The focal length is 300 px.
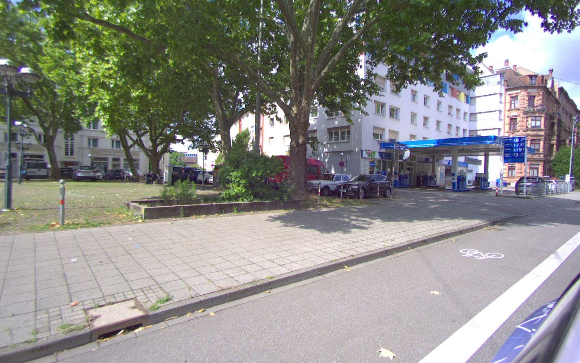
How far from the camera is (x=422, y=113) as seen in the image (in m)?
40.1

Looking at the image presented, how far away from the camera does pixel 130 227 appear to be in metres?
6.93

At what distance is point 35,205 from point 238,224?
6.59m

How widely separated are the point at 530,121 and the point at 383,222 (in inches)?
2072

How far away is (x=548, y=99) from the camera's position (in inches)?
1915

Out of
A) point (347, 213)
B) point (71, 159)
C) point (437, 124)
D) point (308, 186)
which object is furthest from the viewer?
point (71, 159)

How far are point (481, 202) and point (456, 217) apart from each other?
7.82 metres

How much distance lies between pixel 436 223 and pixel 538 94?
175 feet

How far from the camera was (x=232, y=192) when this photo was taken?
1042cm

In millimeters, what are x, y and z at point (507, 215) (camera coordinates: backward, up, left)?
(-11914, -1424, -8787)

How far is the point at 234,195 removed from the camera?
10342 millimetres

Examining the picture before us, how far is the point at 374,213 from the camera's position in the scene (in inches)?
426

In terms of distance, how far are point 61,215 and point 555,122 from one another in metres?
70.6

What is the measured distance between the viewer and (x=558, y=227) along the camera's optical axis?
983 centimetres

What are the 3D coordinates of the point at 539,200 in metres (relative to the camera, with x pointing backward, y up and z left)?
(-20.13, -1.42, -17.00)

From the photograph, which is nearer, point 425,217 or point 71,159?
point 425,217

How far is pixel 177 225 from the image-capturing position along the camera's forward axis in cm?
724

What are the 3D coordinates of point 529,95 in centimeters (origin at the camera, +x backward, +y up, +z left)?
(-4714, 1247, -3829)

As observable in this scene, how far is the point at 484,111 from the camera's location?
5040 cm

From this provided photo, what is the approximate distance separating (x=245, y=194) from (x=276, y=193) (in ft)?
3.95

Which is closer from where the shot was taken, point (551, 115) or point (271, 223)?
point (271, 223)

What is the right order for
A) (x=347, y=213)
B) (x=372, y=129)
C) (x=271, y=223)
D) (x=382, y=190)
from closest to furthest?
1. (x=271, y=223)
2. (x=347, y=213)
3. (x=382, y=190)
4. (x=372, y=129)

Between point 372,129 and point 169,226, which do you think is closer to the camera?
point 169,226
